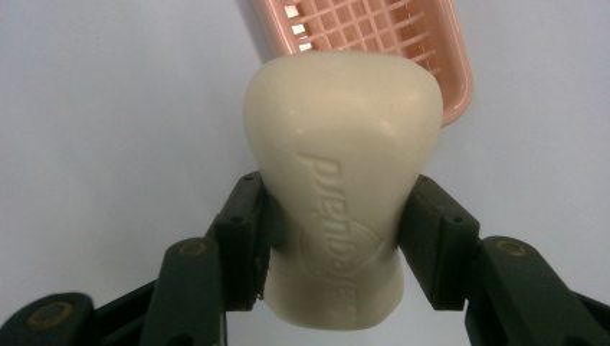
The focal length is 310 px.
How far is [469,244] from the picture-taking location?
72mm

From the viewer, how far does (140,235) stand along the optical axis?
0.178m

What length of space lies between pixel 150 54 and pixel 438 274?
6.63 inches

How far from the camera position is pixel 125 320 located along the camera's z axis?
0.064m

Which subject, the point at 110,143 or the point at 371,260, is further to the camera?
the point at 110,143

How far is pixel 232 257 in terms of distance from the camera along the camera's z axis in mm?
72

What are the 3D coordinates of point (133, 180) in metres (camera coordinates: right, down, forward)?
(-0.095, 0.005, 0.173)

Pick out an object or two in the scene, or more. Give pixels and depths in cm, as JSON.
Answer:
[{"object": "soap", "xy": [341, 209], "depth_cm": 8.2}, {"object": "pink tray", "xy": [445, 51], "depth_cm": 16.0}]

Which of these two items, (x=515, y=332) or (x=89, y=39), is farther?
(x=89, y=39)

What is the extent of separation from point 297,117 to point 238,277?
0.040 meters

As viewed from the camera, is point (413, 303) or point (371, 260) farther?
point (413, 303)

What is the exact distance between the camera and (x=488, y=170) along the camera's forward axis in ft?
0.654

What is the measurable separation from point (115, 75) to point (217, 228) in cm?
13.8

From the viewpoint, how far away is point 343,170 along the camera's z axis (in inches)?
3.05

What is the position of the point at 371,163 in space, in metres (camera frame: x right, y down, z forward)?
(0.017, -0.002, 0.077)

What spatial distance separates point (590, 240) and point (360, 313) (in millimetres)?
222

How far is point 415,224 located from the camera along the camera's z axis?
0.085 metres

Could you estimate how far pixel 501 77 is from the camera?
19.1cm
